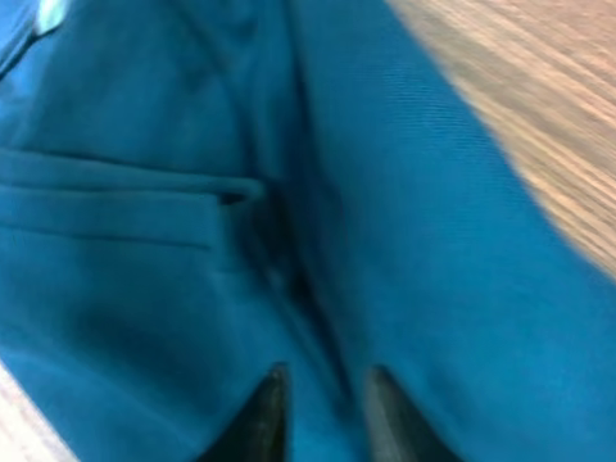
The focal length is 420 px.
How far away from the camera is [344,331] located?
5.76 inches

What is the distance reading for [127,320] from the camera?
170mm

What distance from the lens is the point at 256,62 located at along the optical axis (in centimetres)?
15.4

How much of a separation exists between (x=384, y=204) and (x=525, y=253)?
4.9cm

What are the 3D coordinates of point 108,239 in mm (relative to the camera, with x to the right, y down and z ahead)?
(-79, 3, 170)

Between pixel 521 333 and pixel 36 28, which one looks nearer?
pixel 521 333

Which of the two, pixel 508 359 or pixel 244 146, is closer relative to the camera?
pixel 508 359

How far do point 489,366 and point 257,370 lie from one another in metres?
0.081

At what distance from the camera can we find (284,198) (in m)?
0.151

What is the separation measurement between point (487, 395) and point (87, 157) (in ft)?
0.563

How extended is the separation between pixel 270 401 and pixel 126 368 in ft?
0.388

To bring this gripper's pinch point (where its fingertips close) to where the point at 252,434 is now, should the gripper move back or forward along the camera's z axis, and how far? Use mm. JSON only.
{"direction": "back", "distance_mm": 33}

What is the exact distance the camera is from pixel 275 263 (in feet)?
0.498

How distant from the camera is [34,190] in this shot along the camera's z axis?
0.575 ft

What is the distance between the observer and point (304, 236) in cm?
15.0

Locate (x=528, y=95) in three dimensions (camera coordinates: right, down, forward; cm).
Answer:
(7.5, -4.6, 13.7)

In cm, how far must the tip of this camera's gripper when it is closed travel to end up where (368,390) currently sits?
5.6

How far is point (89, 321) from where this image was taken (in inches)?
6.80

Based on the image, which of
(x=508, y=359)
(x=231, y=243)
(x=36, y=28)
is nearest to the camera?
(x=508, y=359)

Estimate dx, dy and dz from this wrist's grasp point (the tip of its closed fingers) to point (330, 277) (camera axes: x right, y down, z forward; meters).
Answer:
(0.002, -0.018, 0.053)

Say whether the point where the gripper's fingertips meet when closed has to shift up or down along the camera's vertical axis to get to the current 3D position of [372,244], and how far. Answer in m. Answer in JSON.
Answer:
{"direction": "up", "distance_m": 0.030}

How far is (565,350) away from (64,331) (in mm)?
185

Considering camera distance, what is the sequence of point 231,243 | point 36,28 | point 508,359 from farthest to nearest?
1. point 36,28
2. point 231,243
3. point 508,359

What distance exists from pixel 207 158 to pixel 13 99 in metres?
0.102

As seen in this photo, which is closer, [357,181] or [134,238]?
[357,181]

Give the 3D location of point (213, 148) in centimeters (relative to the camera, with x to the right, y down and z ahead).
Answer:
(-3.5, -3.1, 16.0)

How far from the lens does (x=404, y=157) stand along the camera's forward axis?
0.455 feet
